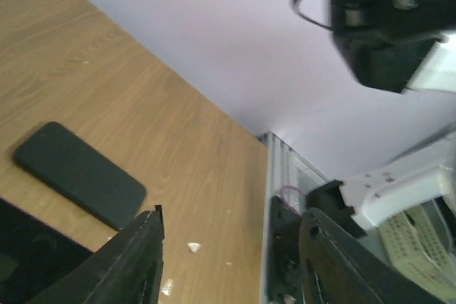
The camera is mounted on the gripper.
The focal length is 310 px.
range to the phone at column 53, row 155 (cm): 34.3
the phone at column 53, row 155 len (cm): 14.4
